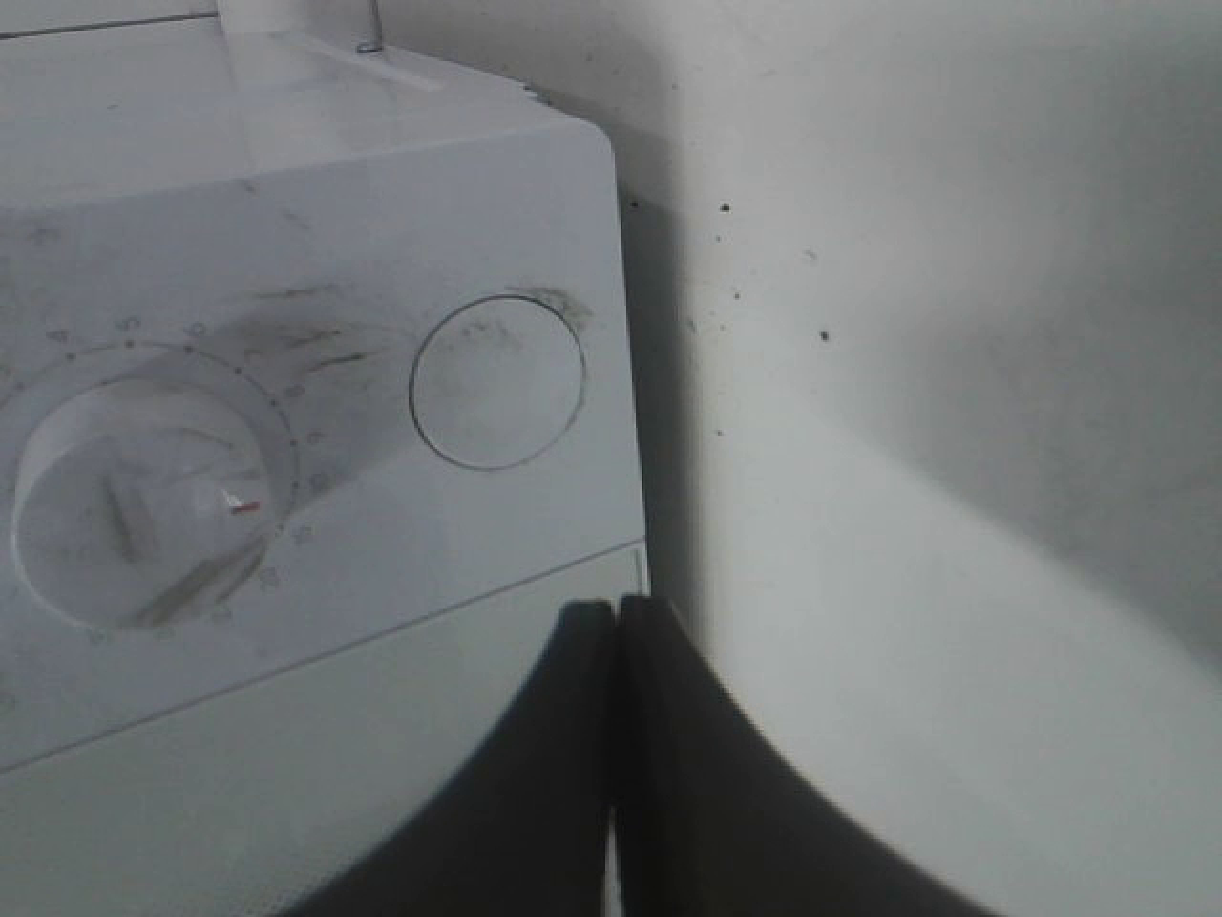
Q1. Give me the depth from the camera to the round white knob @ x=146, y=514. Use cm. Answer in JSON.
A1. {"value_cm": 14.6}

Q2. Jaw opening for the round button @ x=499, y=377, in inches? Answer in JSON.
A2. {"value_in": 1.4}

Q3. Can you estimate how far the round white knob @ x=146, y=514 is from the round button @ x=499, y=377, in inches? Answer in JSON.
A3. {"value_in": 2.6}

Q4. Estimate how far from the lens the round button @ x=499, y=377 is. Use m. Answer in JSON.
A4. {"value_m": 0.181}

